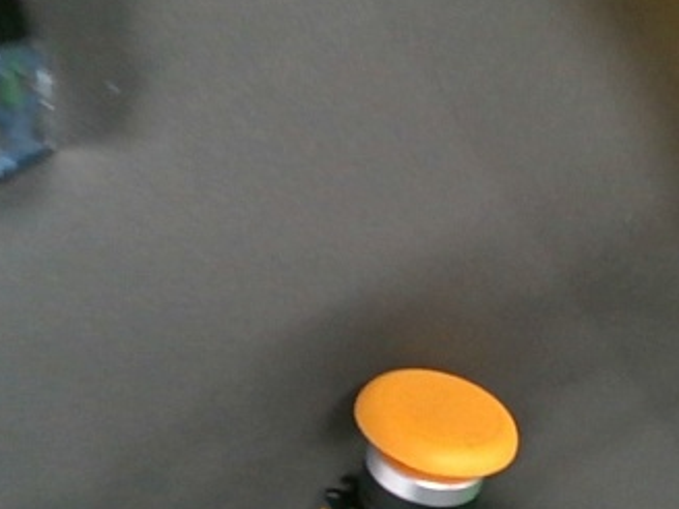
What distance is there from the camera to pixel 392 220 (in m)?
0.192

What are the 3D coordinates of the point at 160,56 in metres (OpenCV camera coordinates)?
(-0.039, -0.044, 0.180)

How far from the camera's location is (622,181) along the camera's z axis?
190mm

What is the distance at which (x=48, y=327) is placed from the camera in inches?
7.80

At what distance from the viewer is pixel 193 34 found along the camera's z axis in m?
0.179

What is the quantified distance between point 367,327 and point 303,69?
0.065 meters

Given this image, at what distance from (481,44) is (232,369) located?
9.9 cm

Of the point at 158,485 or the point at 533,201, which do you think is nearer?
the point at 533,201

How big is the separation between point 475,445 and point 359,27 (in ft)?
0.321

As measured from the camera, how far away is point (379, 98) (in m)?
0.183

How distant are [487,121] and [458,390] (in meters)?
0.065

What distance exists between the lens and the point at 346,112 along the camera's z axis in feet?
0.605

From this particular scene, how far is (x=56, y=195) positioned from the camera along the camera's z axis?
0.188 m

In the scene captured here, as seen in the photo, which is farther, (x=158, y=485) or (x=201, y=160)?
(x=158, y=485)

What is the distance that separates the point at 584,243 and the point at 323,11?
83mm

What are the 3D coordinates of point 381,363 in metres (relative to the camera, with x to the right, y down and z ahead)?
(0.011, 0.028, 0.203)

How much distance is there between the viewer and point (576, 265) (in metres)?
0.196

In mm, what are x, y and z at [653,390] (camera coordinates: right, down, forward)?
(83, 36, 207)

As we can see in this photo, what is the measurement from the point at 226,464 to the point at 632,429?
10.9cm

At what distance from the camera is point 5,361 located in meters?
0.200

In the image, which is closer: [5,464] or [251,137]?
[251,137]
